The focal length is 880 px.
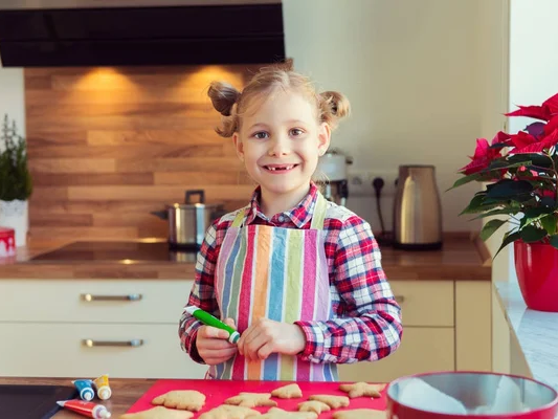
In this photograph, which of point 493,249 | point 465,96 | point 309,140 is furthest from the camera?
point 465,96

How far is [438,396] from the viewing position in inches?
27.0

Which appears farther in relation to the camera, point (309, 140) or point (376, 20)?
point (376, 20)

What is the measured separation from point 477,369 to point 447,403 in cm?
180

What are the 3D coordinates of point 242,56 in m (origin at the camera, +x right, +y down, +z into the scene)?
(-0.11, -0.48, 2.74)

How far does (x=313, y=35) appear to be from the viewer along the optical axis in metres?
2.96

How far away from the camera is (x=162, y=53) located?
2765mm

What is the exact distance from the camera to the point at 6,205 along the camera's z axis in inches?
117

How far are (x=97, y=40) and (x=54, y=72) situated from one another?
347 millimetres

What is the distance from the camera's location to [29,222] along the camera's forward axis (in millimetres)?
3114

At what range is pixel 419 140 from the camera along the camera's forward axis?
2942mm

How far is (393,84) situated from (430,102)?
0.46 ft

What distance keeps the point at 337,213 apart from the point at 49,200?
6.07 ft

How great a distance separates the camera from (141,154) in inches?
120

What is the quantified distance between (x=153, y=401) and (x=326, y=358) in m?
0.37

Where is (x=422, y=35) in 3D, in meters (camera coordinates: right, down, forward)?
(0.48, -0.58, 2.91)

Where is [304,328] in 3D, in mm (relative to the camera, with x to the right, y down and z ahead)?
(39, 183, 1347)

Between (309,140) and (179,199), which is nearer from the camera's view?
(309,140)

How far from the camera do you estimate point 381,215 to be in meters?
2.96

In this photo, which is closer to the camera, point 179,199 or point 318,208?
point 318,208

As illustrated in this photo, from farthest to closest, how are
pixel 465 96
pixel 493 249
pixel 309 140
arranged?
pixel 465 96 → pixel 493 249 → pixel 309 140

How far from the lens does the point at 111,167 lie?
3063mm

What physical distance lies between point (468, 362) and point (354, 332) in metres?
1.15
